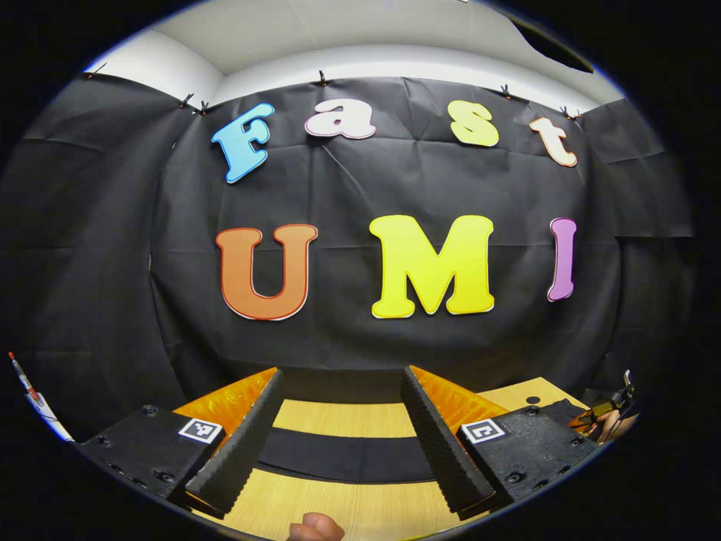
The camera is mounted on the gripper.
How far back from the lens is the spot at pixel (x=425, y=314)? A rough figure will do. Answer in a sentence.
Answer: Its depth is about 0.63 m.
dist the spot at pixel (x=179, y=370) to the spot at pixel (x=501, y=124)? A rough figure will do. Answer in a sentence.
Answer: It's about 1.60 m.
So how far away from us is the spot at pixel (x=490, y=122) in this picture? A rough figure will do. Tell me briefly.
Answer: Estimated at 0.63 m.
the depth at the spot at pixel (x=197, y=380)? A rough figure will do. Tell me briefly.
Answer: About 0.67 m.
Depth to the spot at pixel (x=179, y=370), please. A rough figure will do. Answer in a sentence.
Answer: The spot at pixel (x=179, y=370) sits about 0.64 m away.
